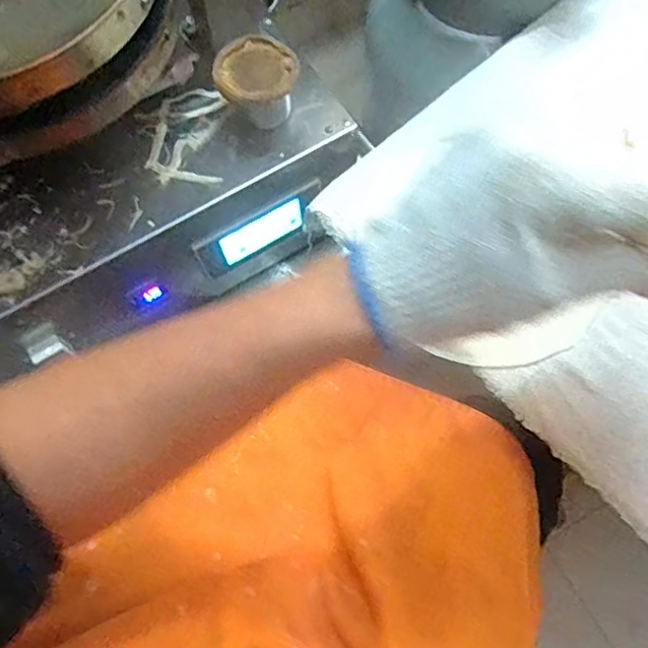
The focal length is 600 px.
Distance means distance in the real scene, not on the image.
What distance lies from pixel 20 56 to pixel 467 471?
506mm

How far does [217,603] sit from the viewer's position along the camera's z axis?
410 millimetres

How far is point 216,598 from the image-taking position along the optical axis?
41.4cm

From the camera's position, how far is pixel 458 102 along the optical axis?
2.344 feet

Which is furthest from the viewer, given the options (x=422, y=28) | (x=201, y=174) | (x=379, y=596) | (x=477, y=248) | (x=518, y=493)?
(x=422, y=28)

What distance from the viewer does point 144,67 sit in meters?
0.526

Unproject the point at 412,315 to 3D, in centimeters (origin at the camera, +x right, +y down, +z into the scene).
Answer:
(3.8, -0.4, 25.2)

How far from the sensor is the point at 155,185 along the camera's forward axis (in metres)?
0.656

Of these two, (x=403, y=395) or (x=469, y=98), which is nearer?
(x=403, y=395)

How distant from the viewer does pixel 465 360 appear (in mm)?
581

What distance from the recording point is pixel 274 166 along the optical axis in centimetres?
66.4

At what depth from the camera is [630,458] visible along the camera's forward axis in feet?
1.783

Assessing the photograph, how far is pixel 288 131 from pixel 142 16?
0.704 feet

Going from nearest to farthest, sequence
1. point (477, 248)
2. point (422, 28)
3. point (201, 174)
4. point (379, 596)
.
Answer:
point (477, 248), point (379, 596), point (201, 174), point (422, 28)

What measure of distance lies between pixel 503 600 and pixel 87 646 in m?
0.317

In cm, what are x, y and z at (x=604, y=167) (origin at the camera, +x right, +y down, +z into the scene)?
(32.4, -18.1, 68.8)

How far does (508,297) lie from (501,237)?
26 mm

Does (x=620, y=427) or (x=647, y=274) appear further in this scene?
(x=620, y=427)

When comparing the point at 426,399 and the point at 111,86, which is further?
the point at 426,399

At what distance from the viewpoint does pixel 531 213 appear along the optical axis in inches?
8.92

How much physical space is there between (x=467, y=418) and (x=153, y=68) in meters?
0.434

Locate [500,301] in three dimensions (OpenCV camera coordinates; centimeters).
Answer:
(7.2, -0.9, 24.4)

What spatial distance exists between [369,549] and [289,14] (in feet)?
3.952
